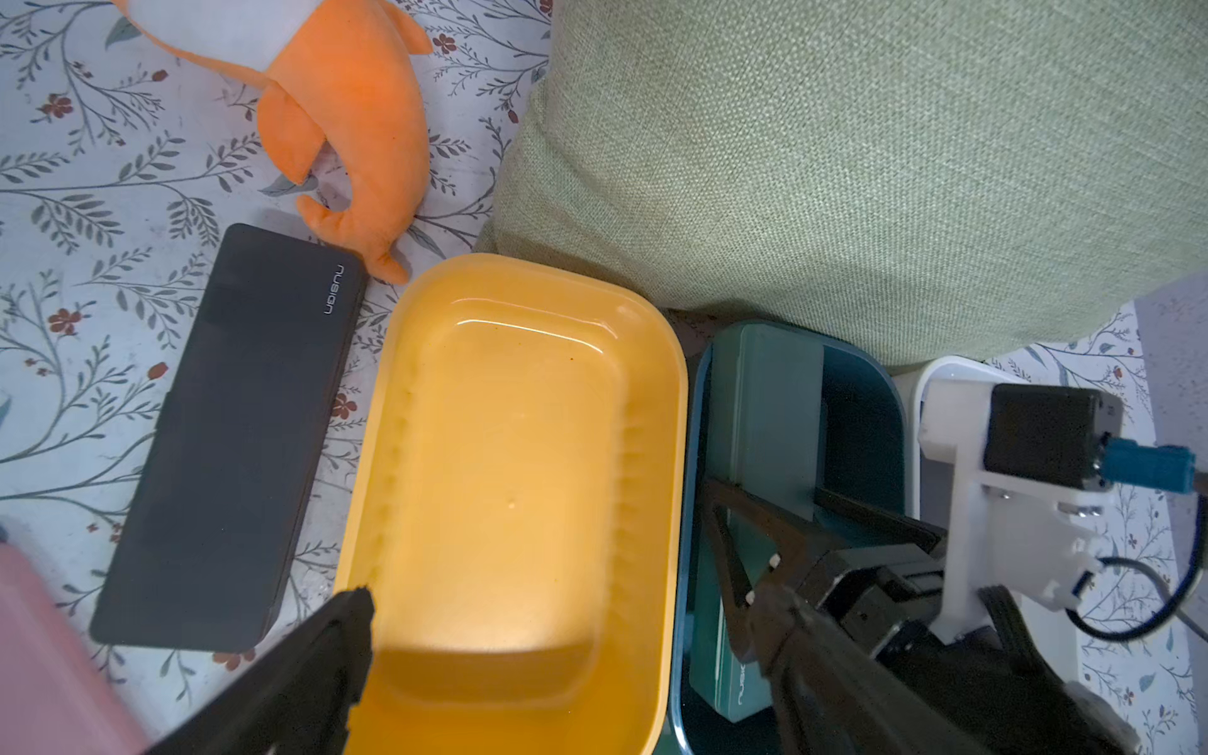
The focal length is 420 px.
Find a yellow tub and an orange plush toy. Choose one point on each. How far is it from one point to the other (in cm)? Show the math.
Yellow tub: pixel (667, 458), depth: about 23.6 cm
Orange plush toy: pixel (353, 118), depth: about 22.1 cm
Offset across the image: about 23.9 cm
Depth offset = 23.6 - 22.1 = 1.5 cm
Straight-line distance = sqrt(offset across the image^2 + depth offset^2) = sqrt(23.9^2 + 1.5^2) = 23.9 cm
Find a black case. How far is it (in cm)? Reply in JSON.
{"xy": [228, 444], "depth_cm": 21.6}
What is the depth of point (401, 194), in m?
0.245
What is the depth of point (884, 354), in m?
0.288
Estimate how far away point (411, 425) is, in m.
0.251
